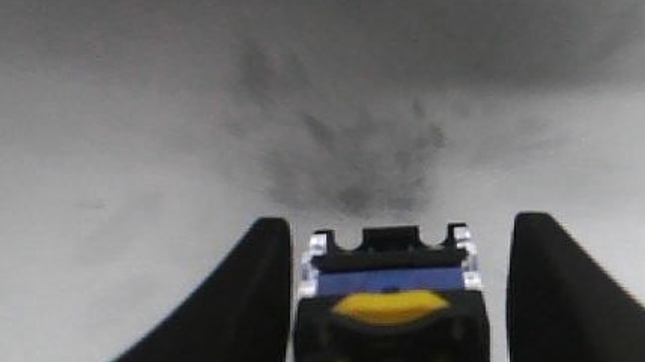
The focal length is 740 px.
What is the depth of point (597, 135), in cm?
20.1
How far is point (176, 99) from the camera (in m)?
0.21
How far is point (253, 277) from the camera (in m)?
0.09
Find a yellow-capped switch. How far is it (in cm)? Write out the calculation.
Pixel: (388, 308)
Edges: (334, 310), (448, 305)
Span in pixels = √((448 - 334)² + (310 - 305)²) = 114 px
Physical span ≈ 1.5 cm
Depth = focal length × physical span / span in pixels = 740 × 1.5 / 114 = 9.7 cm
